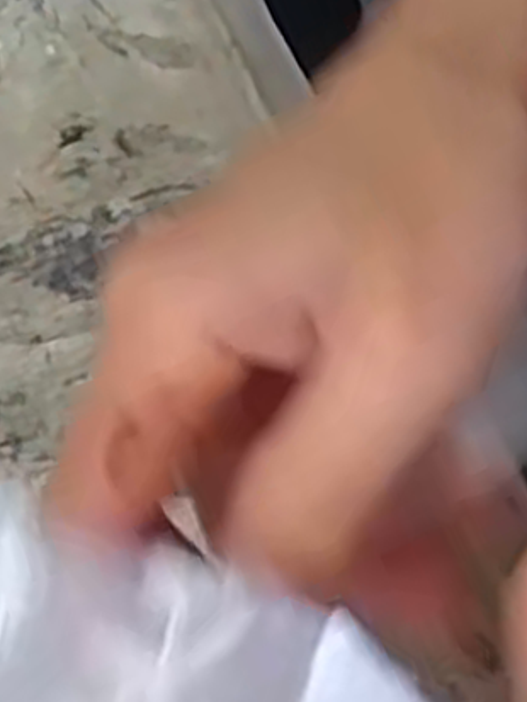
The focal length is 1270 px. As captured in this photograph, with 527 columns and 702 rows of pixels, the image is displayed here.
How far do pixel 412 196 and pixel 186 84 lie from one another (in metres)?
0.165

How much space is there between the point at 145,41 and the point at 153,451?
0.629 ft

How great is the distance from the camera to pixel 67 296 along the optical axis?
1.028 feet

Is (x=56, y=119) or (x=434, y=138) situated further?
(x=56, y=119)

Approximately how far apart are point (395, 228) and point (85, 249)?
13.8 centimetres

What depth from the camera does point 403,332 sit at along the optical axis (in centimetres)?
19.9

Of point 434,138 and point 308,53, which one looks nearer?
point 434,138

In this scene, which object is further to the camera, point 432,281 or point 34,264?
point 34,264

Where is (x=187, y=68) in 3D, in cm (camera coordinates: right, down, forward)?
(-2.1, -8.0, 35.3)

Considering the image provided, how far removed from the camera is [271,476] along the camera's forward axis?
0.204m

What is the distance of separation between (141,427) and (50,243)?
135mm

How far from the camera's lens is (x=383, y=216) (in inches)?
7.81

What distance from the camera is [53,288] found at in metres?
0.315

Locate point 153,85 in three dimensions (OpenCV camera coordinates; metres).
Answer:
(-0.031, -0.074, 0.349)

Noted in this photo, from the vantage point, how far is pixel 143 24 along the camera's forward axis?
36.1 centimetres

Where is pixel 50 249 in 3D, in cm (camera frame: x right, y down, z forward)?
(-5.5, -2.6, 32.1)

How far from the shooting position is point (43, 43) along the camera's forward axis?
0.356m

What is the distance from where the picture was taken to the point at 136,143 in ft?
1.103

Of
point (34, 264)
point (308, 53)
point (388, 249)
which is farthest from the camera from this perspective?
point (308, 53)

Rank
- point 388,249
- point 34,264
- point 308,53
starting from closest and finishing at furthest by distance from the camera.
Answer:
point 388,249 → point 34,264 → point 308,53

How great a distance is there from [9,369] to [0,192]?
0.054 meters

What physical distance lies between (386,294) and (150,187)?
0.471 ft

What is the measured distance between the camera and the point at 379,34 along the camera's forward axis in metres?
0.232
